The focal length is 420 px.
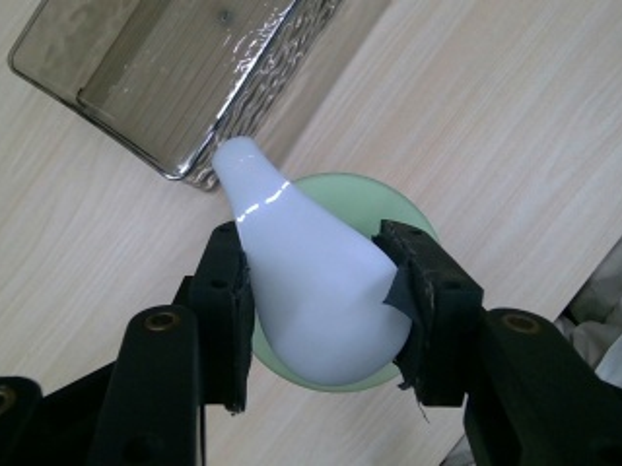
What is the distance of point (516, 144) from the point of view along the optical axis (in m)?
0.33

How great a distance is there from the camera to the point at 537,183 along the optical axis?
329 millimetres

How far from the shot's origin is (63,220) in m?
0.35

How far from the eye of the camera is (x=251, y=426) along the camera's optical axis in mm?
334

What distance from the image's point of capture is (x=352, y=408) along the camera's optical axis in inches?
13.00

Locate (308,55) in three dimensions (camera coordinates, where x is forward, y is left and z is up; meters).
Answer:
(0.338, 0.003, 0.142)

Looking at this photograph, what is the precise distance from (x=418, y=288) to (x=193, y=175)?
0.22 metres

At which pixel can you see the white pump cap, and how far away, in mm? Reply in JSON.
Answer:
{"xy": [308, 292], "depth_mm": 93}

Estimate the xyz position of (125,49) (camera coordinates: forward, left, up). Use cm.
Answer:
(34.6, 15.8, 15.6)

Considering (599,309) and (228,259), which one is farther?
(599,309)

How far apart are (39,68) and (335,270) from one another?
31.5 cm

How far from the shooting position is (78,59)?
0.32m

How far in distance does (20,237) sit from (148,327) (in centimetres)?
35.9

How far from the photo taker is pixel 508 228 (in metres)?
0.33

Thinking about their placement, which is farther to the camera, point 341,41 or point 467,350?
point 341,41

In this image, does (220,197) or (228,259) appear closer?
(228,259)

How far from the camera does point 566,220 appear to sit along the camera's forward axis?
32.7 centimetres

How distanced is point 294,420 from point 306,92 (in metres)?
0.26
